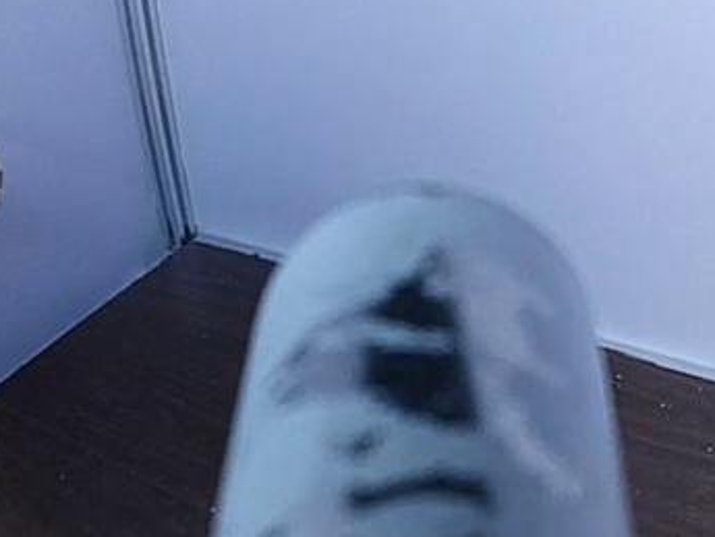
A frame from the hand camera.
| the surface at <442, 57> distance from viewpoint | 567 mm |
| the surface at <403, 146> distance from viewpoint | 629 mm |
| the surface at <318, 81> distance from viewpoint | 643 mm |
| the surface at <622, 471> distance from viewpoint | 459 mm |
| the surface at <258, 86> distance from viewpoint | 684 mm |
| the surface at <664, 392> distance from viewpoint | 524 mm |
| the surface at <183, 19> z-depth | 692 mm |
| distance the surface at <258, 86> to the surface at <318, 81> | 75 mm |
